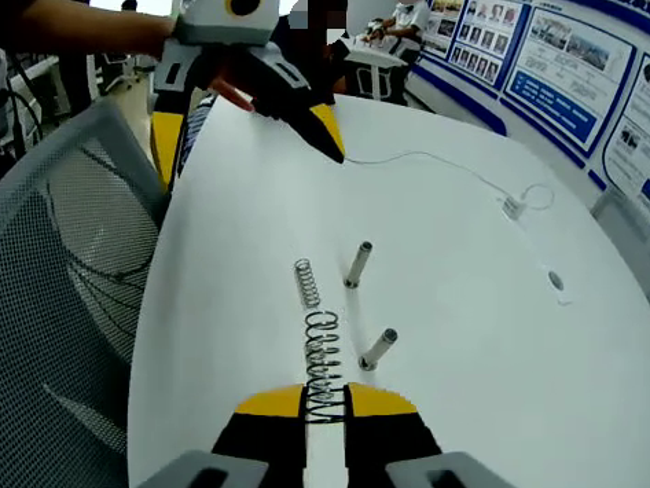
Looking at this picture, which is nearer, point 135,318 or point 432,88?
point 135,318

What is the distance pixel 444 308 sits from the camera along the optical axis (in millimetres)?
305

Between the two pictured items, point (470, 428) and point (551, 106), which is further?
point (551, 106)

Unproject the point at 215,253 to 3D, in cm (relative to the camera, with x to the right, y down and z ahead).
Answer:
(-12.0, 1.0, 30.0)

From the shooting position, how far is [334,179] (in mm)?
444

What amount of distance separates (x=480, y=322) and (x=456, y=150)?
51.9cm

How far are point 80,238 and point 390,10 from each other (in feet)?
16.51

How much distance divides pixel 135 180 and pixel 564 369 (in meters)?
0.61

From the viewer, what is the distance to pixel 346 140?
556 millimetres

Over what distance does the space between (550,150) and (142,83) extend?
188.02 inches

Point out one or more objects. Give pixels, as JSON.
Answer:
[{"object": "mesh chair", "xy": [36, 296]}, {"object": "spring", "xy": [323, 355]}]

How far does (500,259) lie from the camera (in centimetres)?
39.0

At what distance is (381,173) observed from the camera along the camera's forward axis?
0.48 m

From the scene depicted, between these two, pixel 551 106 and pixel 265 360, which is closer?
pixel 265 360

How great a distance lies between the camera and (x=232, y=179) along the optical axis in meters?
0.40

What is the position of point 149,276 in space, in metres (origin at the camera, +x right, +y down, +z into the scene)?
(-0.183, 0.034, 0.261)

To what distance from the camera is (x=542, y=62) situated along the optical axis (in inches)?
64.02

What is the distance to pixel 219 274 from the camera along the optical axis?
0.28m
